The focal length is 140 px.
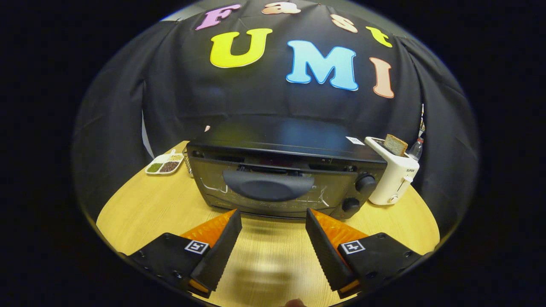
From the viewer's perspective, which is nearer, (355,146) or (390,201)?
(355,146)

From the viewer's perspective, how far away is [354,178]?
0.17 metres

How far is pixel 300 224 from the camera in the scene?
0.24m

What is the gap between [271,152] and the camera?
16.5 cm

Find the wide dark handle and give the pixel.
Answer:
(268, 187)

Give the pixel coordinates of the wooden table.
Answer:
(136, 213)

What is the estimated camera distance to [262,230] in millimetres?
229

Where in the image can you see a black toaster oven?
(281, 175)

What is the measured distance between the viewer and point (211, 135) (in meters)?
0.20

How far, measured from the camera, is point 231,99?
2.019 feet

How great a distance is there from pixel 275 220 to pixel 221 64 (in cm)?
79.4

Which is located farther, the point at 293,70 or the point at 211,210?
the point at 293,70

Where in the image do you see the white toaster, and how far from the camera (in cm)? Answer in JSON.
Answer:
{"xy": [394, 177], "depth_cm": 22.7}

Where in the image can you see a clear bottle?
(417,149)

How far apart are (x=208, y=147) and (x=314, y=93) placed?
2.027 feet

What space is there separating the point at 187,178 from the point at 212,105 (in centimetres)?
47.6

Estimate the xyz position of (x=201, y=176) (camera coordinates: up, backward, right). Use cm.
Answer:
(-3.1, -19.1, -11.4)

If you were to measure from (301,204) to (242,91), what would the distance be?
637mm

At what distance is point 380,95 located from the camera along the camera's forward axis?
56.2 cm

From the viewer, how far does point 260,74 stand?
0.56 metres

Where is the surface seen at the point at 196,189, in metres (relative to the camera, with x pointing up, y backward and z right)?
(-0.091, -0.310, -0.206)

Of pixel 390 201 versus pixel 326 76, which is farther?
pixel 326 76
